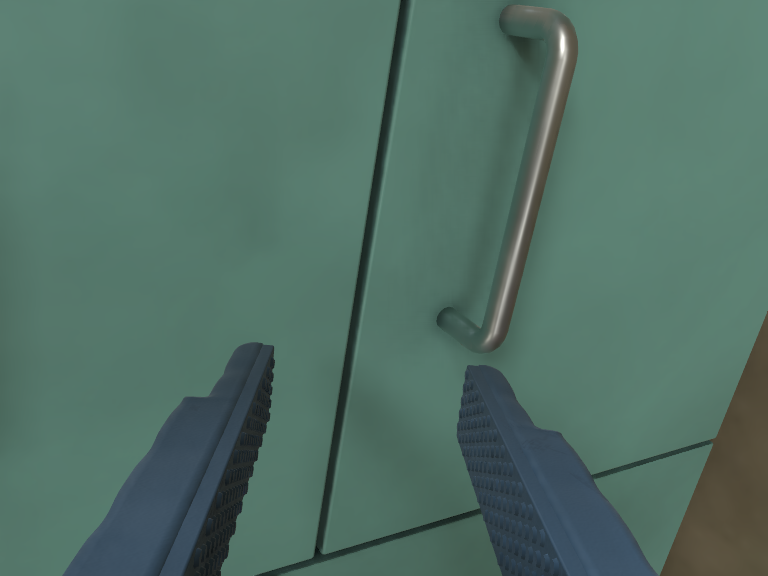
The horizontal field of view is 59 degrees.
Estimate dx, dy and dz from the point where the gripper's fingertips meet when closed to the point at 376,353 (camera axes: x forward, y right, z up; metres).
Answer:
(0.116, 0.002, 0.000)

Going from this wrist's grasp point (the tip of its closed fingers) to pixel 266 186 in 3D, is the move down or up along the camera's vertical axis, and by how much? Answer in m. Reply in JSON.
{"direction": "up", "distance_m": 0.071}

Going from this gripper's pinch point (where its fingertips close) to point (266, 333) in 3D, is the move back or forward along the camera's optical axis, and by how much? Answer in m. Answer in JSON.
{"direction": "forward", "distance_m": 0.080}

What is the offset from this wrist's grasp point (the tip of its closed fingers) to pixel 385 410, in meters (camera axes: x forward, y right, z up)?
(0.135, 0.006, -0.030)

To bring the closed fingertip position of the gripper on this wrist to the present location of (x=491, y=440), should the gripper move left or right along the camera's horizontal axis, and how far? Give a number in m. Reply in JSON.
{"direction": "right", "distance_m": 0.031}

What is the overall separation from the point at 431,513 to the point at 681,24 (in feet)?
0.97

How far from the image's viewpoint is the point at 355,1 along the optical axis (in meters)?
0.25

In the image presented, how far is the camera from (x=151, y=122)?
0.749 feet

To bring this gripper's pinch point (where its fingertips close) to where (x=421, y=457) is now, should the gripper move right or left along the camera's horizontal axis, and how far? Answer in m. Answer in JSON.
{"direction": "right", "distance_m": 0.026}

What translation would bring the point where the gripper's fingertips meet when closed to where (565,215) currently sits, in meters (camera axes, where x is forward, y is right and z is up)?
(0.144, 0.099, 0.069)

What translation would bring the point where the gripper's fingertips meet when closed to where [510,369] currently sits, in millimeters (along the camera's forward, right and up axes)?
(172, 76, -14)

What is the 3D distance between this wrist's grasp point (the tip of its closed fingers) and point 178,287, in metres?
0.10

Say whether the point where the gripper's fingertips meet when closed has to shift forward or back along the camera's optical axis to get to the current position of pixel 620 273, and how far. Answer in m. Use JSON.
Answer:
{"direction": "forward", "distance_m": 0.188}

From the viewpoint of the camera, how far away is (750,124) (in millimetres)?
399

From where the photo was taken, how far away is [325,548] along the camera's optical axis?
360 mm

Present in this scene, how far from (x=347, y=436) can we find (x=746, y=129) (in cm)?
29.4

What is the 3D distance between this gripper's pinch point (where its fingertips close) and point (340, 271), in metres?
0.10

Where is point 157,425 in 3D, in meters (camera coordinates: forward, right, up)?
(0.277, -0.093, -0.057)

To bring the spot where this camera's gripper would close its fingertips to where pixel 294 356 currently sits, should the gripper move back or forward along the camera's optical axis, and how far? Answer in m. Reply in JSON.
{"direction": "forward", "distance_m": 0.092}

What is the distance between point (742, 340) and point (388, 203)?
0.35m
